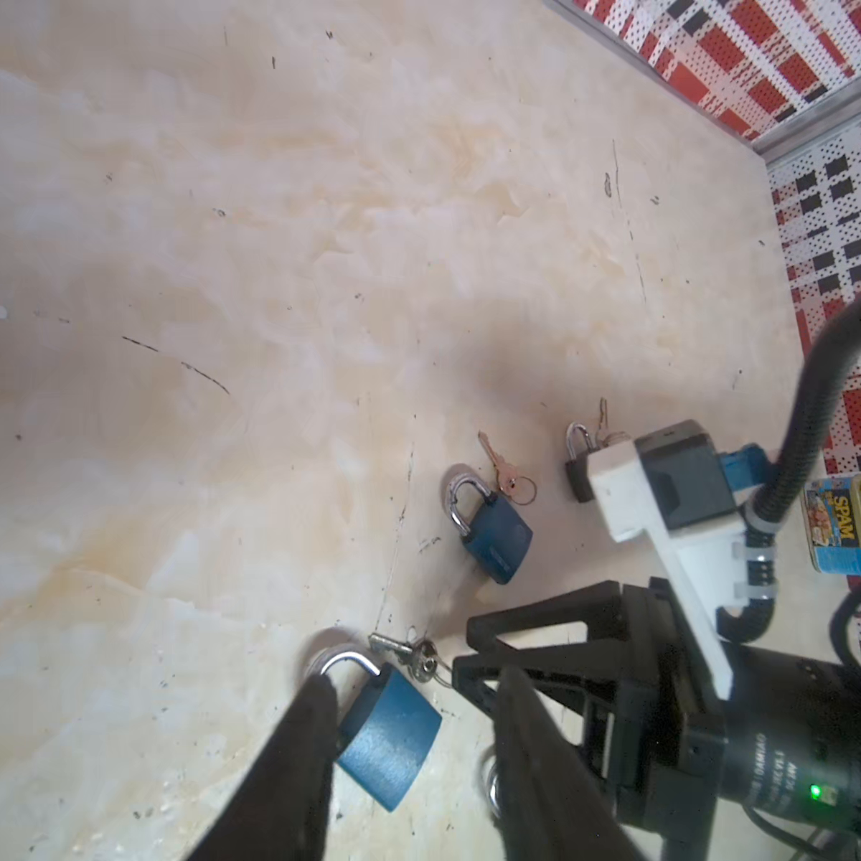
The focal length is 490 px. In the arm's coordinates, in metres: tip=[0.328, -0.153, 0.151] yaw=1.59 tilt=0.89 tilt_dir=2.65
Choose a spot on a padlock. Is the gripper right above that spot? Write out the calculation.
Padlock: at (498, 536)
Where the gripper would land: (239, 634)
Offset right in the image: about 0.137 m
Offset up in the image: about 0.043 m
Image right, in the arm's axes = (cos(yaw), sin(yaw)) = (cos(1.59), sin(1.59)) = (-0.019, 1.000)
Image up, in the arm's axes = (-sin(yaw), cos(yaw)) = (-1.000, -0.019)
Move = offset right * image right + offset up * image up = 0.137 * (-0.019, 1.000) + 0.043 * (-1.000, -0.019) = (-0.046, 0.136) m
New position = tip + move = (0.328, -0.153) + (-0.046, 0.136) = (0.282, -0.017) m
Distance to move = sqrt((-0.046)^2 + 0.136^2) = 0.144 m
Lined up (within 0.02 m)? 0.144 >= 0.02, so no
